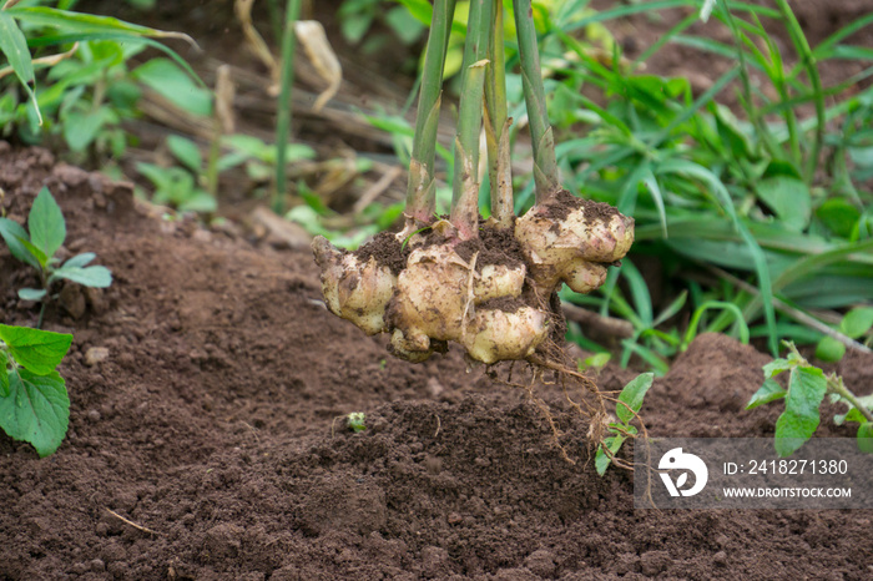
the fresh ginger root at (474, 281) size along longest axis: 15.6 cm
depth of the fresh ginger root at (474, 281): 59.8 cm
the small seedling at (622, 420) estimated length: 6.0 cm
